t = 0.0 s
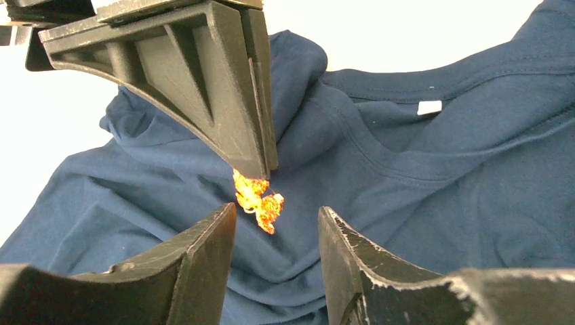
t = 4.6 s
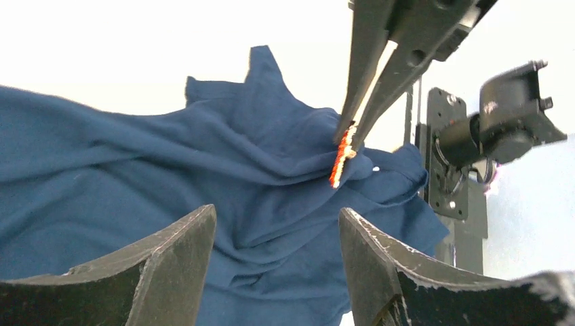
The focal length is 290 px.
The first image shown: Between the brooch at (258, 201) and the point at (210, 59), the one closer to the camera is the point at (210, 59).
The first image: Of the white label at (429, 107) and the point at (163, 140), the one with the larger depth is the point at (163, 140).
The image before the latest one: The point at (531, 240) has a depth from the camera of 168 millimeters.
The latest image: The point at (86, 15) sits 299 millimeters from the camera.
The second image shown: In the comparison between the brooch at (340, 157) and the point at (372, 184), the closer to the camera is the brooch at (340, 157).
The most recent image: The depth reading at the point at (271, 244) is 286 millimeters.
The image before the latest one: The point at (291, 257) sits 224 millimeters from the camera.
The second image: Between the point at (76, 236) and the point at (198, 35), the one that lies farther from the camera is the point at (198, 35).
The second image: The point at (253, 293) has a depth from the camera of 265 millimeters.
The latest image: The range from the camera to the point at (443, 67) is 486 millimeters.
